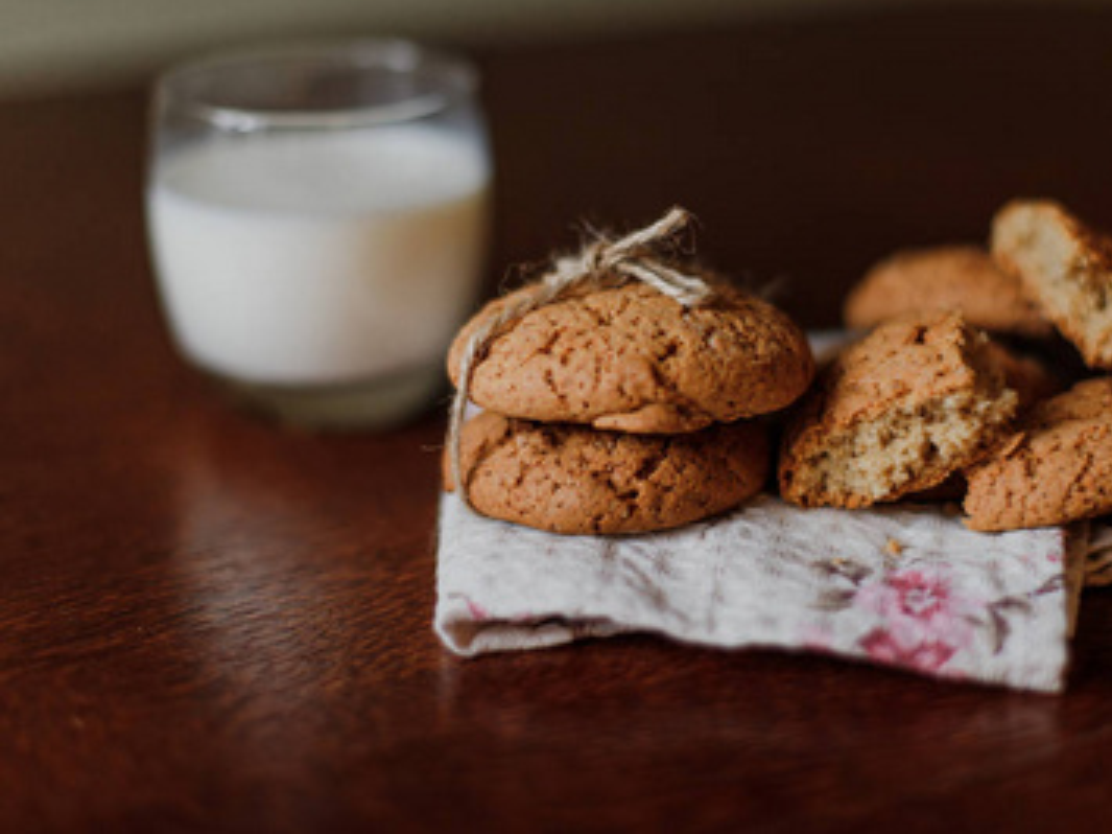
Give your best guess for how wide the glass of milk at <321, 224> is. (in mm) Answer: 78
Compare the depth of the brown cookie at <640, 362> and the glass rim; which is closer to the camera? Answer: brown cookie
which one closer to camera, the cloth napkin at <837, 578> or the glass of milk at <321, 224>? Answer: cloth napkin
